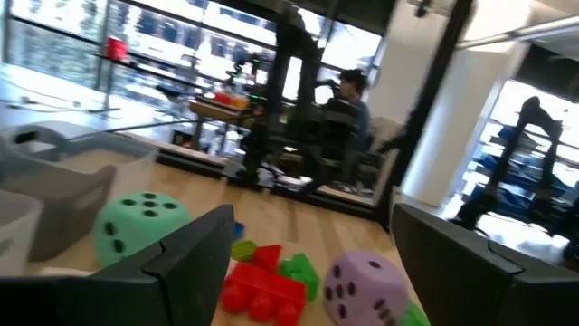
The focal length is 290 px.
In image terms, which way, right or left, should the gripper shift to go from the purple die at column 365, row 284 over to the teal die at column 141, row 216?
Left.
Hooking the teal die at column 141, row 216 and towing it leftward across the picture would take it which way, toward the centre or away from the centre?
Away from the centre.
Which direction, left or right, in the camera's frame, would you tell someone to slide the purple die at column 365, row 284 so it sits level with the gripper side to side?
Left.
